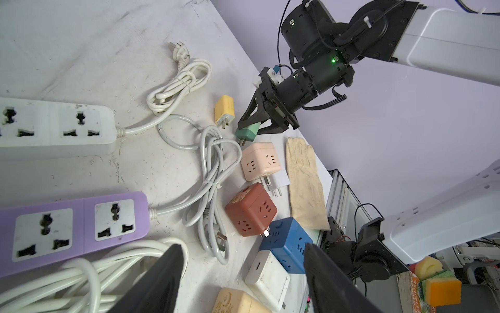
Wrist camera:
The arm brings its fingertips to the white power strip @ column 45, row 129 by translating the gripper 20 centimetres to the left, 3 centimetres up and 10 centimetres forward.
Right now, the purple power strip @ column 65, row 241 is 17 centimetres from the gripper tips.
